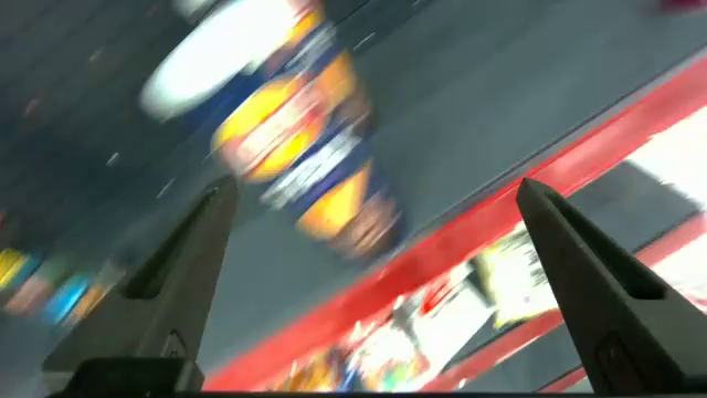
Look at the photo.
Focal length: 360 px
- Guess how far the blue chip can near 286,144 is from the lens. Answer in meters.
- 0.195 meters
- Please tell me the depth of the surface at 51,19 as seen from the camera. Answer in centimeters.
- 36.4 centimeters
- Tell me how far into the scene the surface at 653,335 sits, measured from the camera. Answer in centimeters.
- 6.9 centimeters
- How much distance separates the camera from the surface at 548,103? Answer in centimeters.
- 31.1 centimeters
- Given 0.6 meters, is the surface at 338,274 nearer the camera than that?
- yes
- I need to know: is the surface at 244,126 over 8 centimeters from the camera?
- yes
